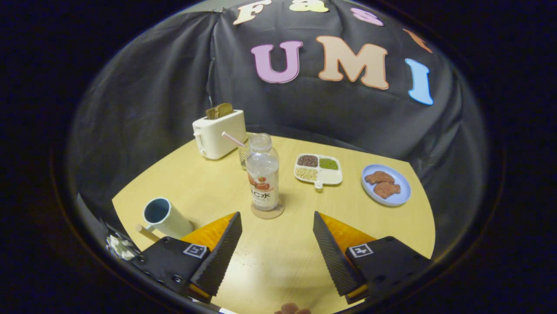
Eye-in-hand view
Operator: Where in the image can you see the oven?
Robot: not found
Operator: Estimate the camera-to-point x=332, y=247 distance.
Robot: 78 millimeters
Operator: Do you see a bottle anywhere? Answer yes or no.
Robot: yes
